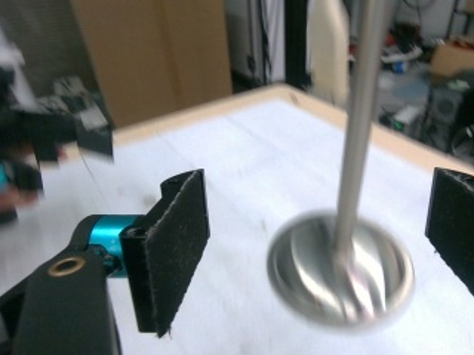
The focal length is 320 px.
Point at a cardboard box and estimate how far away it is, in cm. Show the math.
Pixel: (156, 40)
Opposite edges: (94, 63), (227, 50)
Span in the image = √((227 - 94)² + (63 - 50)²) = 134 px
True span ≈ 73.2 cm
Depth = focal length × true span / span in the image = 320 × 73.2 / 134 = 174.8 cm
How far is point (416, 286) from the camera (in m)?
0.308
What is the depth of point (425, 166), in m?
0.487
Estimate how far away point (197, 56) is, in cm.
189.2
